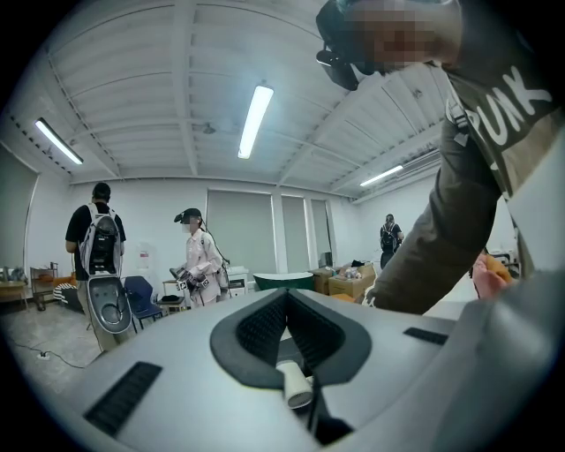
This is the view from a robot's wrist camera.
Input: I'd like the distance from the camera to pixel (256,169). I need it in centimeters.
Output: Roughly 292.6 cm.
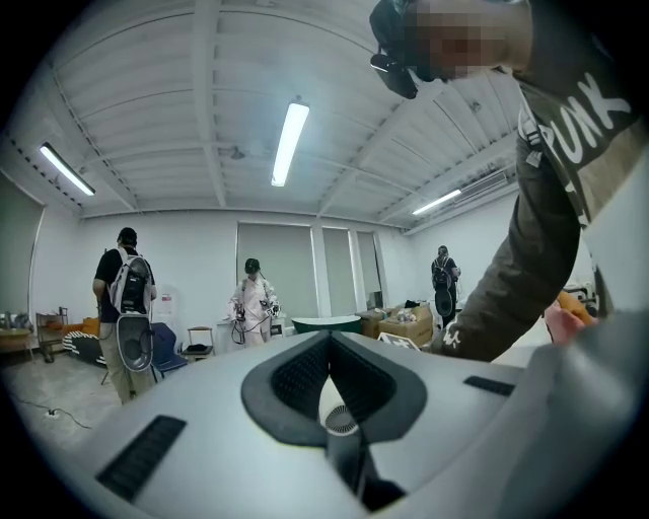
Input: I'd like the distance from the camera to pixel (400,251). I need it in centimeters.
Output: Roughly 452.2 cm.
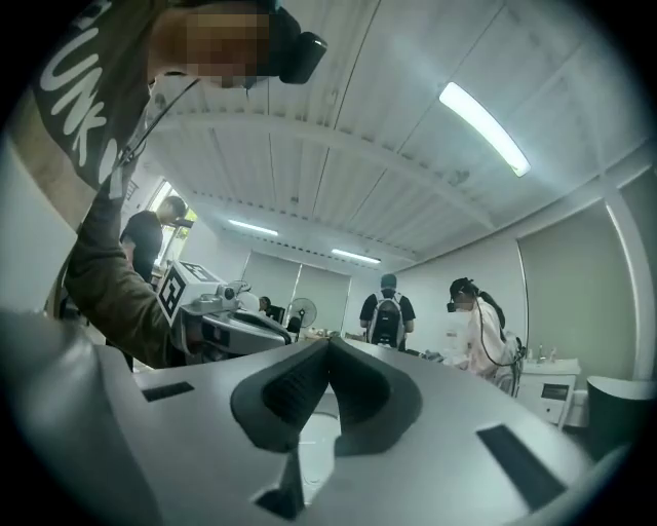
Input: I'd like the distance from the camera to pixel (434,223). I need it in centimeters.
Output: Roughly 235.9 cm.
